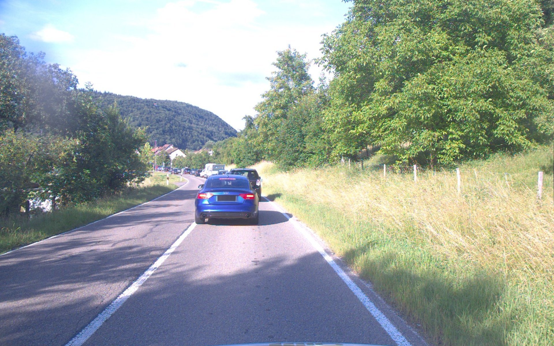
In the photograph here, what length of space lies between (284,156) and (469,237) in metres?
39.2

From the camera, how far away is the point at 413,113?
19134mm

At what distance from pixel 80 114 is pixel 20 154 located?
4.90 metres

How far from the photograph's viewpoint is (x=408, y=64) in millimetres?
20428

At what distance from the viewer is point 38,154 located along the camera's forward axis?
607 inches

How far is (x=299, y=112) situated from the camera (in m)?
47.5

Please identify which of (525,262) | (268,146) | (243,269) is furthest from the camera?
(268,146)

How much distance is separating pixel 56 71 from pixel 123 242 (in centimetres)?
1297

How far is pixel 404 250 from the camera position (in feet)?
26.2

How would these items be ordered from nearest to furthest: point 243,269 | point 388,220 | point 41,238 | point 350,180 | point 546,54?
point 243,269, point 41,238, point 388,220, point 546,54, point 350,180

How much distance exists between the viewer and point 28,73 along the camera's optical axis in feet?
61.7

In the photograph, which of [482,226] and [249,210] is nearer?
[482,226]

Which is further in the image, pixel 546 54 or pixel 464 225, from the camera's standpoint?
pixel 546 54

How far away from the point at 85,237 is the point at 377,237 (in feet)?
21.4

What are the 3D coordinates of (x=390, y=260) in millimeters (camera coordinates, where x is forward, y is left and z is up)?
(7417, -1740, -1375)

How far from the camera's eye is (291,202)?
69.7 feet

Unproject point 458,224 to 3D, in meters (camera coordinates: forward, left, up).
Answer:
(7.86, -2.98, -0.87)

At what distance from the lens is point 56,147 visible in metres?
15.3

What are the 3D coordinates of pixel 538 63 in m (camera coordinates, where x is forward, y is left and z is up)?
(17.94, -9.91, 3.91)

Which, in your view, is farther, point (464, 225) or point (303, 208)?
point (303, 208)

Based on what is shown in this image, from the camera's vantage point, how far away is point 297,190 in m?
28.0

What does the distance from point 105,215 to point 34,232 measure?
4818 mm

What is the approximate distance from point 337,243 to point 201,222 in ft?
16.2
